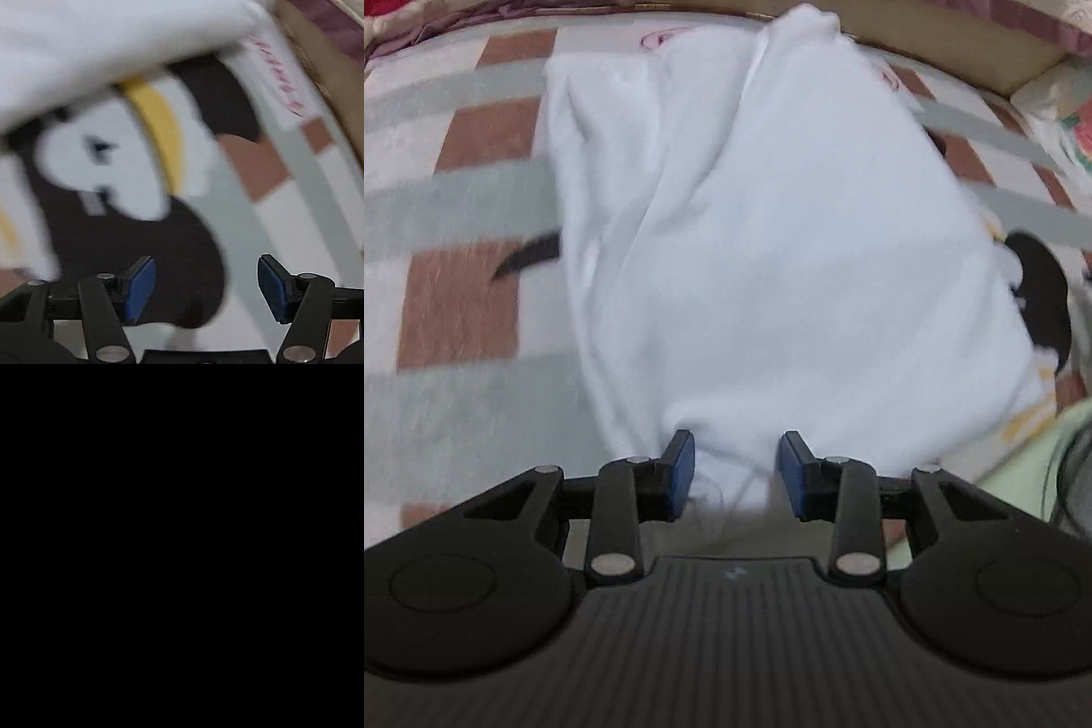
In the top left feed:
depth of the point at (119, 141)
~0.253 meters
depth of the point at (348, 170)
~0.406 meters
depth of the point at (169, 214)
~0.255 meters
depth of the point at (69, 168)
~0.225 meters
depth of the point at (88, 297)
~0.084 meters
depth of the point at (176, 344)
~0.222 meters
